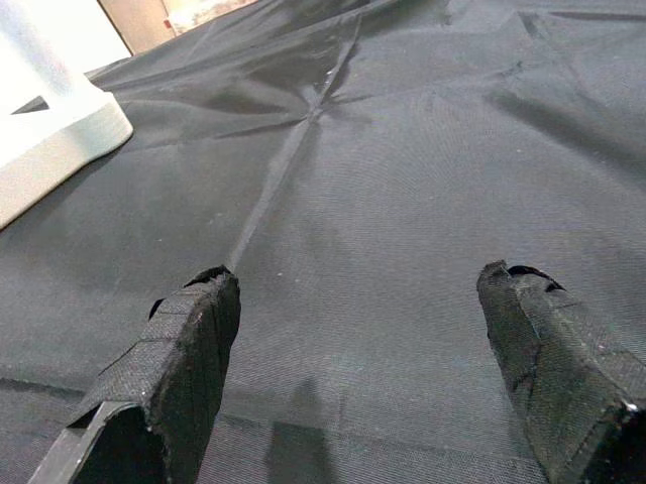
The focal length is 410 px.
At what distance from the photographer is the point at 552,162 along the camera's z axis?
0.597 ft

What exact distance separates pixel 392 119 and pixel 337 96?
5.9 cm

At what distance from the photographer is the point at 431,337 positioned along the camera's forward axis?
141 millimetres

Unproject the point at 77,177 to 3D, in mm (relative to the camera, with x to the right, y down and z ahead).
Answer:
(-200, -48, 325)

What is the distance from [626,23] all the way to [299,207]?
8.34 inches

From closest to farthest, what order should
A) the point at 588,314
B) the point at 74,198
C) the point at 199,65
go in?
the point at 588,314 → the point at 74,198 → the point at 199,65

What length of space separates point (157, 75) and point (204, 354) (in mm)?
465

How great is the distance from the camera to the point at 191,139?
12.47 inches

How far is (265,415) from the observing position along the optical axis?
137 millimetres

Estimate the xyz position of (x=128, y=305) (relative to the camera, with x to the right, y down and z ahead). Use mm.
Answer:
(-96, 33, 197)

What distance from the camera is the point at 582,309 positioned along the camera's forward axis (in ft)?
0.243

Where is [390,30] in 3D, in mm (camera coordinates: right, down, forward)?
(53, -169, 331)

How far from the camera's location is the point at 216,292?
0.090m

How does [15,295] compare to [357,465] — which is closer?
[357,465]

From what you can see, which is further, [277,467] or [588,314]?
[277,467]

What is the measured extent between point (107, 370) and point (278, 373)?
8.9cm

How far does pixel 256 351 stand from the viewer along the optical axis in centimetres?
15.8

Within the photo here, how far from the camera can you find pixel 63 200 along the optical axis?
0.305 meters

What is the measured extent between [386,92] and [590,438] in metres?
0.241

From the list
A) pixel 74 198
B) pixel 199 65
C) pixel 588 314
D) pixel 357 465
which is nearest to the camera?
pixel 588 314

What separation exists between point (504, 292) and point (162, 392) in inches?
2.79

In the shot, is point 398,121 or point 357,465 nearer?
point 357,465

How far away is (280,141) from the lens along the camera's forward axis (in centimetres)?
26.8
